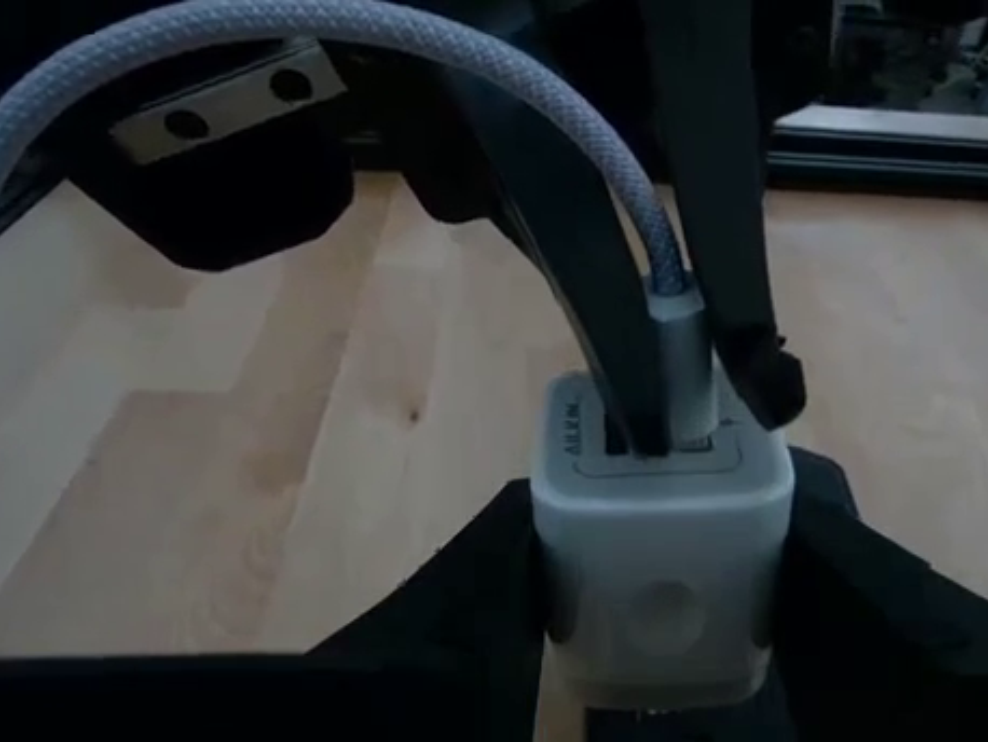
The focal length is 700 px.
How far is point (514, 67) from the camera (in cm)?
7.0
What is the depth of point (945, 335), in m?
0.319
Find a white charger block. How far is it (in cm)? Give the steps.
Location: (661, 529)
Edge pixels: (542, 541), (784, 541)
Size in the image = 784 − 542 = 242 px
True size ≈ 2.8 cm
Depth = focal length × true size / size in the image = 700 × 2.8 / 242 = 8.1 cm
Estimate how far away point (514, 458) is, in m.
0.250
